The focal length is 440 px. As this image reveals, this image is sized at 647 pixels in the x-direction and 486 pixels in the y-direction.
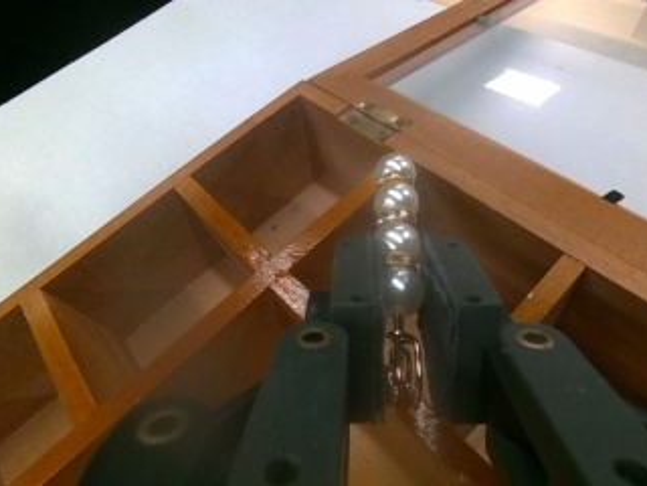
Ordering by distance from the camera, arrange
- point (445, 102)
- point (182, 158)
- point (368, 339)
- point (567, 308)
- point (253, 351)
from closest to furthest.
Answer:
1. point (368, 339)
2. point (567, 308)
3. point (253, 351)
4. point (445, 102)
5. point (182, 158)

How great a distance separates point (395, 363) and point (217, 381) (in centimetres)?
7.9

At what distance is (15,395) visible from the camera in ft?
0.567

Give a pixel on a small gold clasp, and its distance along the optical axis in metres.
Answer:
(405, 365), 0.083 metres

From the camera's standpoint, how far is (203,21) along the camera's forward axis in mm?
342

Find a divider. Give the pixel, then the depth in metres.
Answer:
(263, 256), 0.140 metres

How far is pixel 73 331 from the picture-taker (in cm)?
15.3

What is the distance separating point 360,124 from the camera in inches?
6.44

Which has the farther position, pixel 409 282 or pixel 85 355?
pixel 85 355

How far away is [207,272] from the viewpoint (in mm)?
203

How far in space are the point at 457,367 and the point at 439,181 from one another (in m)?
0.081

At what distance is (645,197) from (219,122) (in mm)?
223

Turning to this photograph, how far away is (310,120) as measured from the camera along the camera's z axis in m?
0.186

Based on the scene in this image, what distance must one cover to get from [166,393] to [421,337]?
80mm

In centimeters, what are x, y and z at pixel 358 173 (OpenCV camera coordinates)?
(1.5, -2.9, 18.1)

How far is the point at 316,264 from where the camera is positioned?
0.141m

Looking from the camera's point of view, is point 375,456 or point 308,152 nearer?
point 375,456

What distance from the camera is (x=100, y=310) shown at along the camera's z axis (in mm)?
177

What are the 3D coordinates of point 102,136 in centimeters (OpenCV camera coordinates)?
(-14.0, -6.8, 28.9)
